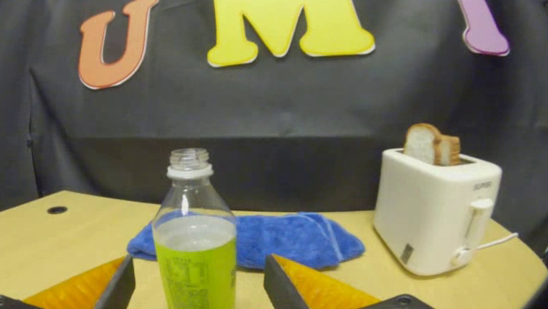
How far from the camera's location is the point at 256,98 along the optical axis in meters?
0.506

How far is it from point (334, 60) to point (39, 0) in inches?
51.36

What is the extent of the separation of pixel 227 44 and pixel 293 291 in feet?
1.753

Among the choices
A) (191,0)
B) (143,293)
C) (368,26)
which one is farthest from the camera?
(191,0)

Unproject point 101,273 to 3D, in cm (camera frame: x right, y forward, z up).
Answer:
(-8.4, 9.9, -7.3)

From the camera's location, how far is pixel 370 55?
45.0 centimetres

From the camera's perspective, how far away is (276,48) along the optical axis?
1.594 ft

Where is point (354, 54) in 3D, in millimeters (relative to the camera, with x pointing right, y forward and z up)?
(169, 456, 213)

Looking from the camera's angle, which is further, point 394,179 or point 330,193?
point 330,193

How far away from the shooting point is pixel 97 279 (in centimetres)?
9.3

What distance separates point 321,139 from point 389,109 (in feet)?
0.497

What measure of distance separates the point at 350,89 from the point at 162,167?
1.512ft

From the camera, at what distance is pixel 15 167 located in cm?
60.0

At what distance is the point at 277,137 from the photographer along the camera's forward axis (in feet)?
1.666

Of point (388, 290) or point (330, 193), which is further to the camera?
point (330, 193)

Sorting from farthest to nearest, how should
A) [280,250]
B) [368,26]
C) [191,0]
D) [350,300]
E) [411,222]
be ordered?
[191,0]
[368,26]
[280,250]
[411,222]
[350,300]

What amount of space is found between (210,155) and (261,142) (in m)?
0.117

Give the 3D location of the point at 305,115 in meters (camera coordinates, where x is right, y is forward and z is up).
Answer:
(0.063, 0.493, 0.082)

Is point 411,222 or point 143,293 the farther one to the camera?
point 411,222

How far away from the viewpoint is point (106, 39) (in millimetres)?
579

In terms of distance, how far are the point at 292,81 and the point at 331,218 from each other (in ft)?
1.050

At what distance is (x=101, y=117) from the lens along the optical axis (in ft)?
1.945

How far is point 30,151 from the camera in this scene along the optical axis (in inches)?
26.43
